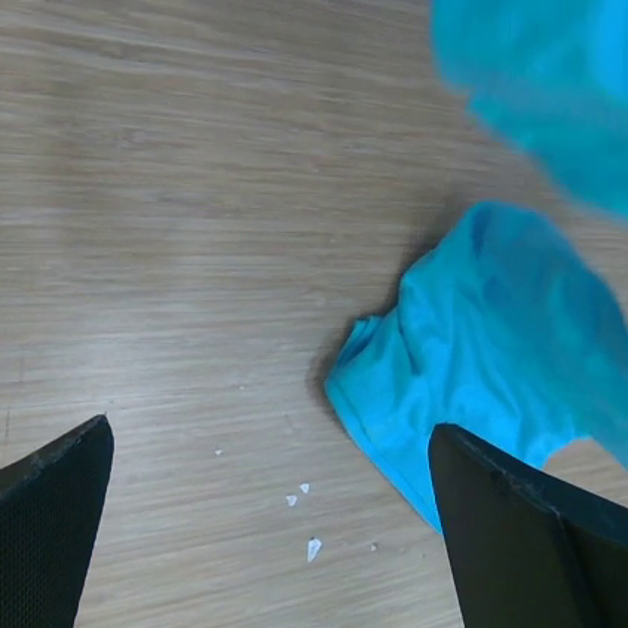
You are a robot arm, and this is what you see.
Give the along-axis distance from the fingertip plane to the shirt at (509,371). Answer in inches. around 5.3 in
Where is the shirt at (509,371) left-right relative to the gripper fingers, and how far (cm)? right by 13.7 cm
